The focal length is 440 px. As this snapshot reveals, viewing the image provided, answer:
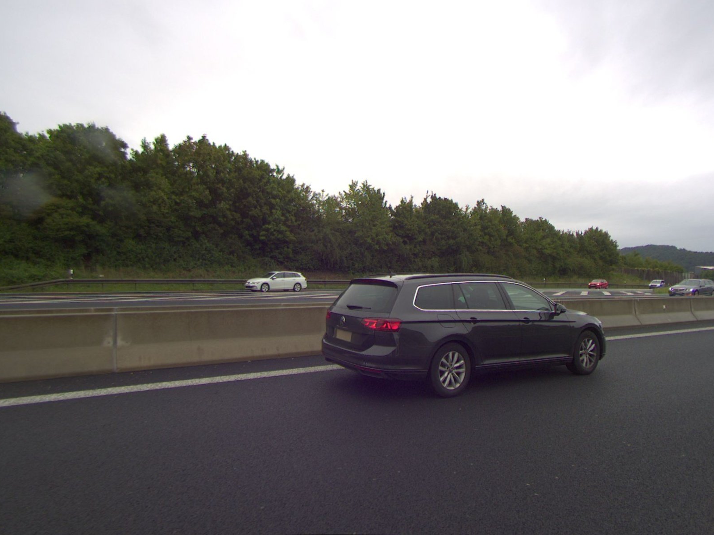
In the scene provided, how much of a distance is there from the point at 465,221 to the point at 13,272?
50.2m

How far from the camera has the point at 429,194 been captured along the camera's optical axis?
5996 centimetres

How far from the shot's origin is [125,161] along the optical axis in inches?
1408

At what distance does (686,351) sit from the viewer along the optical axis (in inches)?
342

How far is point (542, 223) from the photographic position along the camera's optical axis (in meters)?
78.2

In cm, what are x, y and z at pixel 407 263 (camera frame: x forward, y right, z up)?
(5348, 602, 48)

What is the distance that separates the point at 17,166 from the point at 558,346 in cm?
3872

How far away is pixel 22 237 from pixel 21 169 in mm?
8949

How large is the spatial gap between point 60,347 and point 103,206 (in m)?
33.4

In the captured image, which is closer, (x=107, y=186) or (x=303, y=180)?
(x=107, y=186)

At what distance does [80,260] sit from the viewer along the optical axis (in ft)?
103

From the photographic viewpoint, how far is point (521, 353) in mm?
6099

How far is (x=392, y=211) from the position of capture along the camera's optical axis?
56.2 meters

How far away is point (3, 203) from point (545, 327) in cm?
3546

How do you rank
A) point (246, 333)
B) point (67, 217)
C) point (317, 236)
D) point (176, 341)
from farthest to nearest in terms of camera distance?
point (317, 236)
point (67, 217)
point (246, 333)
point (176, 341)

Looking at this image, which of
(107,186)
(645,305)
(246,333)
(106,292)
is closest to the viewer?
(246,333)

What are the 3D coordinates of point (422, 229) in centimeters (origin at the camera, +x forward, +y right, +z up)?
(5686, 832, 467)

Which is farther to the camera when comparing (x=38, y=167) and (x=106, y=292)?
(x=38, y=167)

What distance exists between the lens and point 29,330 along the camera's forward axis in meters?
5.58

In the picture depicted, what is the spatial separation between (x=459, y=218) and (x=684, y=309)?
1818 inches

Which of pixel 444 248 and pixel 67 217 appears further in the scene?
pixel 444 248

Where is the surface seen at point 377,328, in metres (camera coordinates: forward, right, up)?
(4.88, 0.22, -0.65)

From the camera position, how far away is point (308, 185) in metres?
49.9
